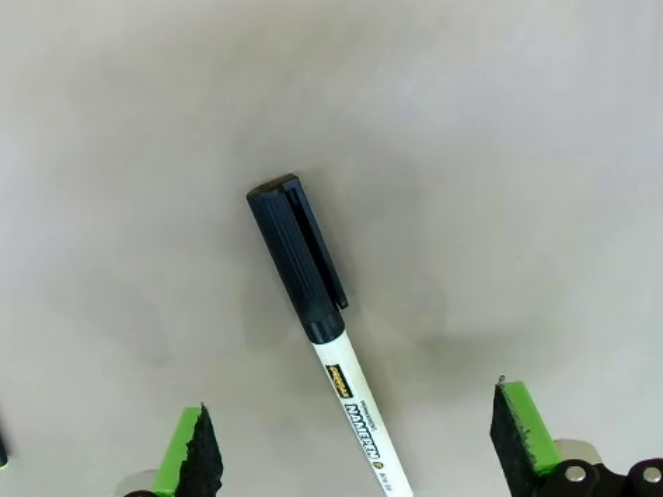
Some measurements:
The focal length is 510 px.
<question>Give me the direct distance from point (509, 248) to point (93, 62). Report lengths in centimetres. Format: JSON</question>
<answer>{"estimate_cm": 14.0}</answer>
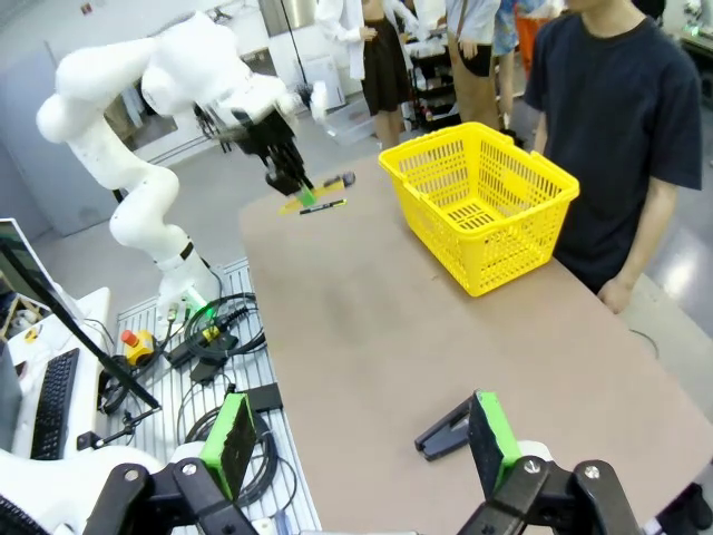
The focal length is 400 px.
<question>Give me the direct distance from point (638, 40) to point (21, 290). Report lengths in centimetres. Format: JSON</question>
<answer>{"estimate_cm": 174.6}</answer>
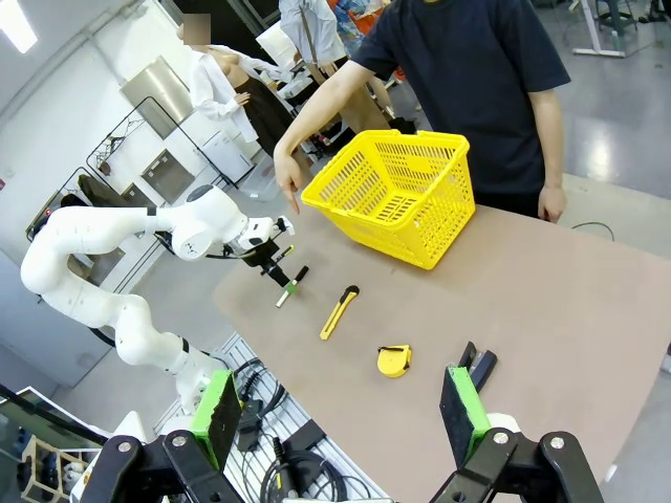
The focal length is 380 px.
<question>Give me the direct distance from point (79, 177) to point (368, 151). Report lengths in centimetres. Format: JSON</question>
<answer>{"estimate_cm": 379.5}</answer>
